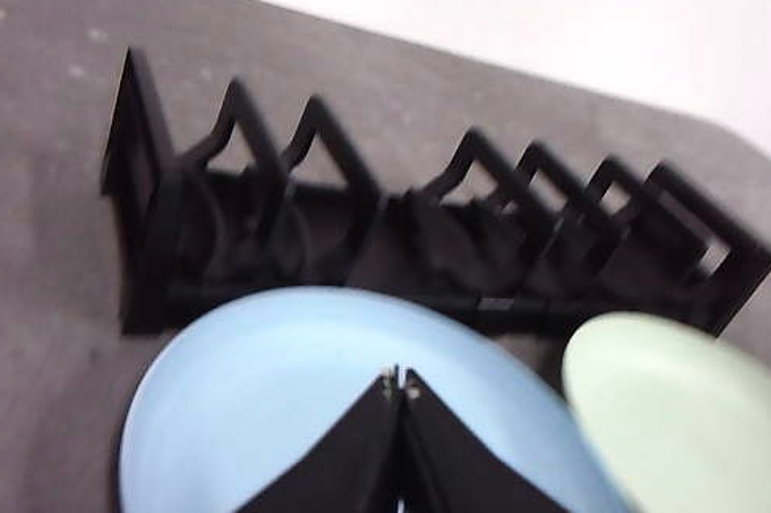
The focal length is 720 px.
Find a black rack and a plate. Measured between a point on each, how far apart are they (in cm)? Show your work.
Black rack: pixel (501, 262), depth ≈ 44.1 cm
Plate: pixel (711, 444), depth ≈ 40.7 cm
Difference in the image plane ≈ 15.3 cm
Depth difference = 44.1 - 40.7 = 3.4 cm
Total distance = √(difference in the image plane² + depth difference²) = √(15.3² + 3.4²) = 15.7 cm
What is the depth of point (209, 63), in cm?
57.4
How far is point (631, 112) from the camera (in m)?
0.986
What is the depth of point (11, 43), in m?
0.475
